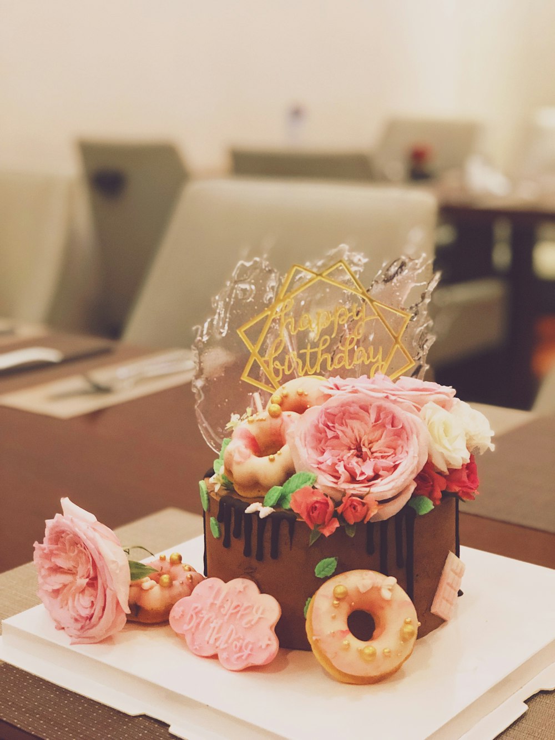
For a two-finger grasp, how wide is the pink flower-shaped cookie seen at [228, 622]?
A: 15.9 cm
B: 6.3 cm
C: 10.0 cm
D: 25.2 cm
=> B
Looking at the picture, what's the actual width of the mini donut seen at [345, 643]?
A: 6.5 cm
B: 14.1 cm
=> A
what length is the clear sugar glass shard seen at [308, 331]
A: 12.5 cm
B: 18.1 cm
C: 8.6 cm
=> B
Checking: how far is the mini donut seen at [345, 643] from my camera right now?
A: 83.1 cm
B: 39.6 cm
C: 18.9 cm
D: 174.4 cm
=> A
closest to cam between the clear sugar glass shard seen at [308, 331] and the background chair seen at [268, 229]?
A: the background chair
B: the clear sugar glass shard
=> B
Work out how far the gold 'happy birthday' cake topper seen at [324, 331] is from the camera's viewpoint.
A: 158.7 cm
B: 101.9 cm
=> B
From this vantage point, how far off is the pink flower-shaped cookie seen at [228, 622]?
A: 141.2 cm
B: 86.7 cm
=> B
